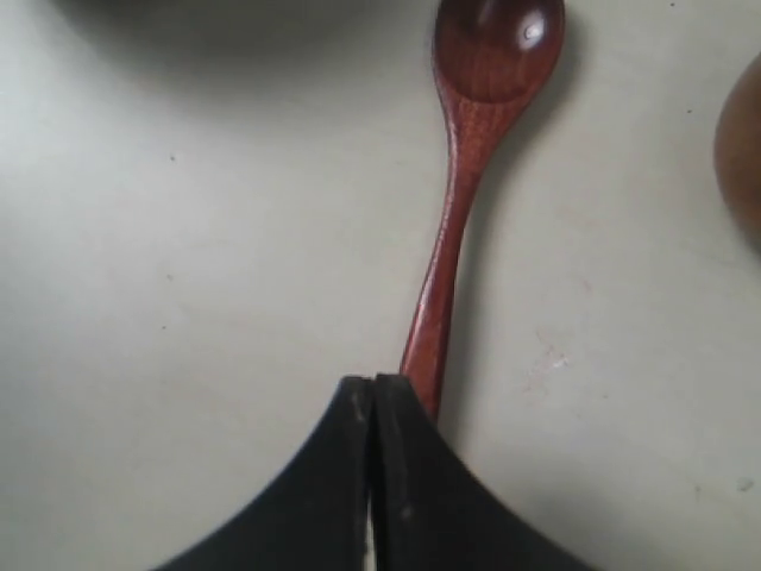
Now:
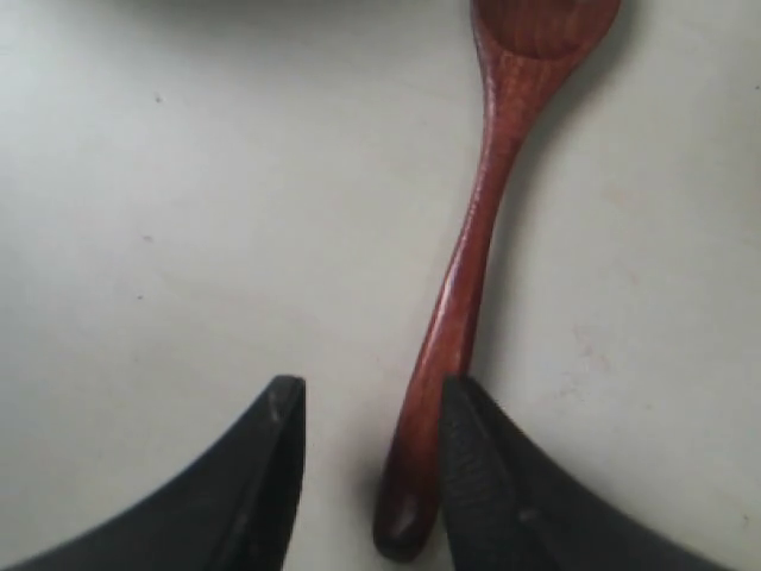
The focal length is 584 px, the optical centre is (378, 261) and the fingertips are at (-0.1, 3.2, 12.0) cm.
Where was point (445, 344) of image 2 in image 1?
[423, 351]
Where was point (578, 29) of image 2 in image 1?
[526, 74]
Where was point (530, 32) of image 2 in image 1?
[486, 79]
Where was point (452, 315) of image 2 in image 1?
[428, 326]
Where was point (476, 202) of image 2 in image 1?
[444, 229]
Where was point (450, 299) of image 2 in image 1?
[425, 311]
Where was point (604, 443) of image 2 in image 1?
[568, 430]
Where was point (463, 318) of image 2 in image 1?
[437, 327]
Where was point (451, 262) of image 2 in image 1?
[425, 280]
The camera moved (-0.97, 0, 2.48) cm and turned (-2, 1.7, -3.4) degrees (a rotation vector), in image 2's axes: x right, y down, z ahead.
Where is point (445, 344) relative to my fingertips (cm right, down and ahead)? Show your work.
Same point in image 1: (423, 351)
Lens distortion: small
Without the rotation = (423, 351) rotated by (2, -1.7, 3.4) degrees = (401, 332)
Disparity in x = 401 - 445 = -44 px
Pixels from centre = 401 - 378 = 23 px
Depth = (focal length · move right - pixels from centre · move ahead) / disparity = (584 · (-0.97) - 23 · 2.48) / (-44) = (-566.48 - 57.04) / (-44) = -623.52 / (-44) = 14.2 cm
Right of the camera = (x - centre x) · depth / focal length = (445 - 378) · 14.2 / 584 = 1.6 cm
Down from the camera = (y - centre y) · depth / focal length = (344 - 261) · 14.2 / 584 = 2.0 cm
Offset = (right, down, depth) - fingertips = (1.6, 2.0, 14.2) - (-0.1, 3.2, 12.0) = (1.7, -1.2, 2.2) cm
Would the fingertips close on that exact spot? no
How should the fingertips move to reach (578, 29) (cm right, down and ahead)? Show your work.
Same point in image 1: (526, 74)
Lens distortion: small
Without the rotation = (526, 74) rotated by (2, -1.7, 3.4) degrees = (521, 61)
Disparity in x = 521 - 578 = -57 px
Pixels from centre = 521 - 378 = 143 px
Depth = (focal length · move right - pixels from centre · move ahead) / disparity = (584 · (-0.97) - 143 · 2.48) / (-57) = (-566.48 - 354.64) / (-57) = -921.12 / (-57) = 16.2 cm
Right of the camera = (x - centre x) · depth / focal length = (578 - 378) · 16.2 / 584 = 5.5 cm
Down from the camera = (y - centre y) · depth / focal length = (29 - 261) · 16.2 / 584 = -6.4 cm
Offset = (right, down, depth) - fingertips = (5.5, -6.4, 16.2) - (-0.1, 3.2, 12.0) = (5.6, -9.6, 4.2) cm
Would the fingertips close on that exact spot? no
